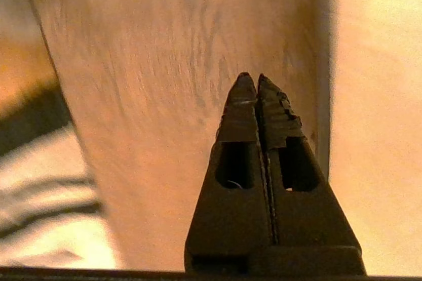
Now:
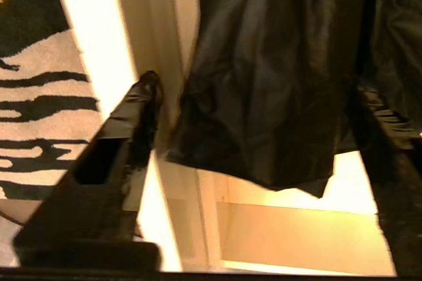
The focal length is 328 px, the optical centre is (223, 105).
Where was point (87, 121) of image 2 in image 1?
[71, 224]
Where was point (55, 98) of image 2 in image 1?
[35, 207]
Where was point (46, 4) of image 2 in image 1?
[31, 108]
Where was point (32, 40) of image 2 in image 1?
[13, 148]
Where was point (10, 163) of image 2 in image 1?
out of view
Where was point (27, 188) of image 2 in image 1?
out of view
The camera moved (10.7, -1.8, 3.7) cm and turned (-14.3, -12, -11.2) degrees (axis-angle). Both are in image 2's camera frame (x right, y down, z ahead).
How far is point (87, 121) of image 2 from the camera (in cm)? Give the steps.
Match in image 1: (71, 224)
Lens distortion: small
Without the rotation = (71, 224) rotated by (14.3, 12, 11.2) degrees = (143, 111)
Parallax in x = 143 - 87 = 56 px
Pixels from centre = 143 - 223 = -80 px
Depth = (focal length · move right - pixels from centre · move ahead) / parallax = (328 · 10.7 - (-80) · 3.7) / 56 = (3509.6 - (-296)) / 56 = 3805.6 / 56 = 68.0 cm
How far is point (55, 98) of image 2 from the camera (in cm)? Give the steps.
Match in image 1: (35, 207)
Lens distortion: small
Without the rotation = (35, 207) rotated by (14.3, 12, 11.2) degrees = (115, 90)
Parallax in x = 115 - 55 = 60 px
Pixels from centre = 115 - 223 = -108 px
Depth = (focal length · move right - pixels from centre · move ahead) / parallax = (328 · 10.7 - (-108) · 3.7) / 60 = (3509.6 - (-399.6)) / 60 = 3909.2 / 60 = 65.2 cm
